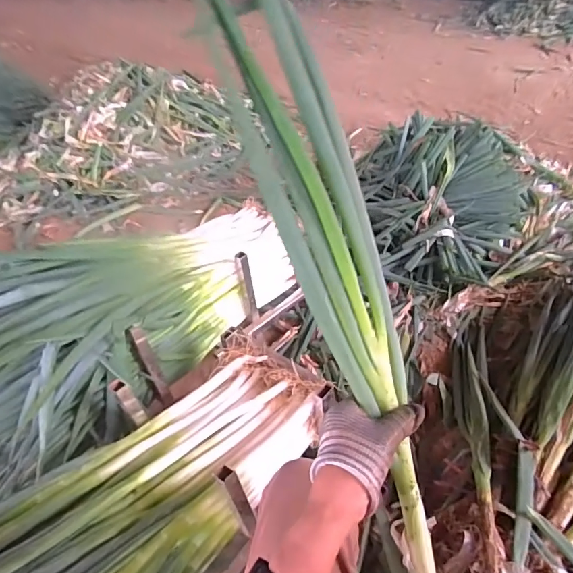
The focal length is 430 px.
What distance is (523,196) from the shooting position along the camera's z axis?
1.291m

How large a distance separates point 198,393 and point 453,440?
1.921ft

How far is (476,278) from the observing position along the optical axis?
128.9 centimetres

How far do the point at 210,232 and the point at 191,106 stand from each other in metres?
1.281

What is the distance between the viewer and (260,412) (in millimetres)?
841

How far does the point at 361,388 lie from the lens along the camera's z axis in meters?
0.379

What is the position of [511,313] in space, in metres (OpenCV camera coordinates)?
(0.660, 0.082, 1.205)

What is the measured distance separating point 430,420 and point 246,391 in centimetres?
48.5

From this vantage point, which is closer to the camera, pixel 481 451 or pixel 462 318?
pixel 481 451

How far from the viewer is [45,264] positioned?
2.997 feet

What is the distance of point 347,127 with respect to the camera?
106.09 inches

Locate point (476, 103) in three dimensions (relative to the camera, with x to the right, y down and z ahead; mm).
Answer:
(890, -837, 2022)

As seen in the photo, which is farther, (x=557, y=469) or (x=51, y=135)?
(x=51, y=135)

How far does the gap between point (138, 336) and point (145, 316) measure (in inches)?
3.00

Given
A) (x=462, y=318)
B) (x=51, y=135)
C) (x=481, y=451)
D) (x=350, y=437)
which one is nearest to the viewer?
(x=350, y=437)

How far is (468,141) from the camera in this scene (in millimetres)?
1407

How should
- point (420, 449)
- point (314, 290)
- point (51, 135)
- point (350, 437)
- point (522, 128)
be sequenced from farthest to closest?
point (51, 135), point (522, 128), point (420, 449), point (314, 290), point (350, 437)

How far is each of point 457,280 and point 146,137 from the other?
5.094 feet

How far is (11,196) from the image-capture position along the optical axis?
212.0 centimetres

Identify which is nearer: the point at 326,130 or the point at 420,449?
the point at 326,130

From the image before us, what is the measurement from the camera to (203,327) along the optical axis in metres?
1.059

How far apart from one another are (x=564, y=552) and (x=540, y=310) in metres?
0.656

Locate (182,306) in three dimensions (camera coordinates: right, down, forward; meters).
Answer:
(-0.222, 0.049, 0.974)
